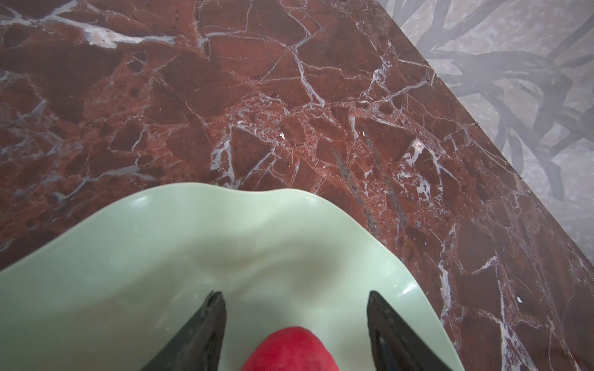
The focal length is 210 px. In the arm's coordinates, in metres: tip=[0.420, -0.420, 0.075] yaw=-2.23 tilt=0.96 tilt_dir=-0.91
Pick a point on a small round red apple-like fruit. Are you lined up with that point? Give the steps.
Small round red apple-like fruit: pixel (289, 350)
Where the gripper would land if lowered straight down: (268, 301)
Offset right in the picture: about 0.005 m
Offset up in the picture: about -0.019 m
Picture right, in the arm's axes = (cos(yaw), sin(yaw)) = (cos(-2.23), sin(-2.23)) = (-0.612, -0.790)
Picture up, in the arm's axes = (-sin(yaw), cos(yaw)) = (0.790, -0.612)
Move = offset right * picture right + offset up * picture up = 0.005 * (-0.612, -0.790) + (-0.019) * (0.790, -0.612) = (-0.018, 0.008) m
Goal = tip + move = (0.420, -0.420) + (-0.018, 0.008) = (0.402, -0.412) m
Distance to move = sqrt((-0.018)^2 + 0.008^2) = 0.01970 m
Lined up (within 0.02 m)? 0.01970 < 0.02, so yes
